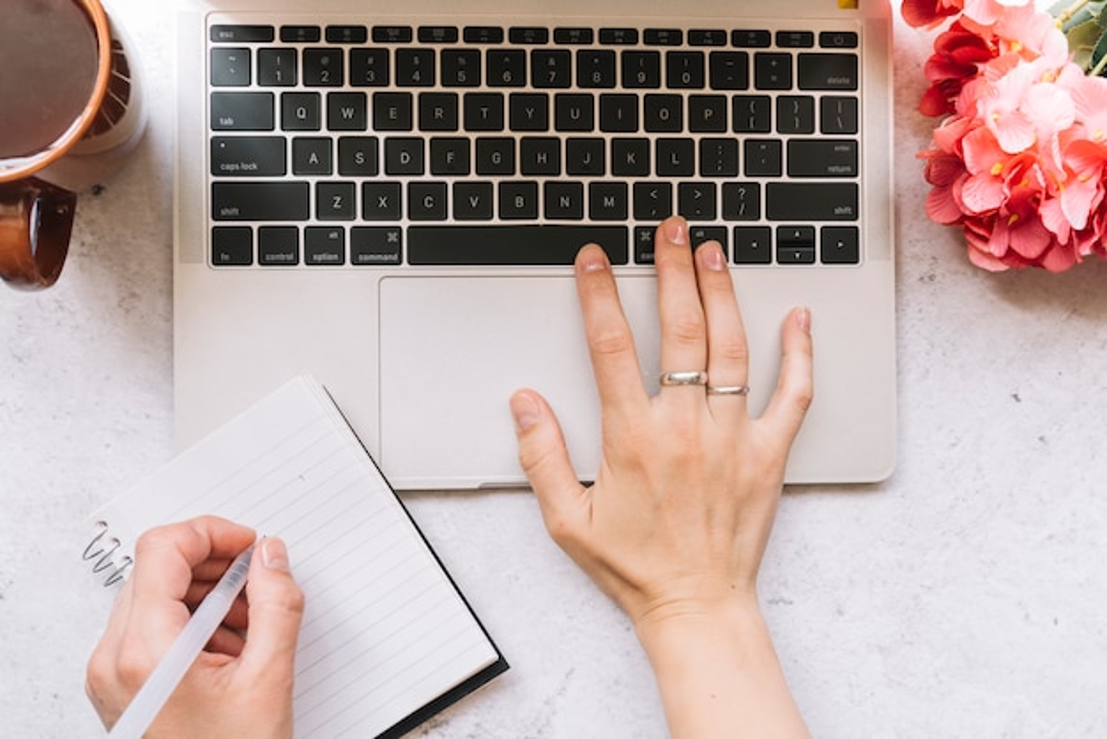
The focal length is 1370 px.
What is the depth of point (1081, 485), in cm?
62.2
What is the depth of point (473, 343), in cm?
59.1
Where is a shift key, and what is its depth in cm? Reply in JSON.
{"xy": [260, 200], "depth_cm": 58.1}
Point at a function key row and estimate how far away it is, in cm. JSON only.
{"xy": [529, 36], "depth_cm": 58.8}
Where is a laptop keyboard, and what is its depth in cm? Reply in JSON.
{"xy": [533, 145], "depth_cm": 58.7}
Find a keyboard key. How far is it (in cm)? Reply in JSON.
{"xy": [511, 244], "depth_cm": 58.8}
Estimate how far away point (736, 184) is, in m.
0.592
